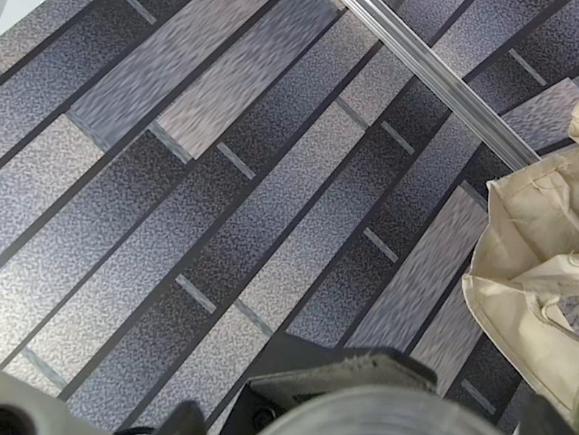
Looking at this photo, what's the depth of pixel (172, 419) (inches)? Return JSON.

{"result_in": 4}

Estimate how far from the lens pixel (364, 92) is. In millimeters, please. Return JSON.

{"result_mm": 810}

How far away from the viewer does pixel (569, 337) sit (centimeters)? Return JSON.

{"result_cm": 61}

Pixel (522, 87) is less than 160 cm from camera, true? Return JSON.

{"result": true}

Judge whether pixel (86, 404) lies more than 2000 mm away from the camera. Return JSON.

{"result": false}

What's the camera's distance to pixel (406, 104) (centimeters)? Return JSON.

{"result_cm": 82}

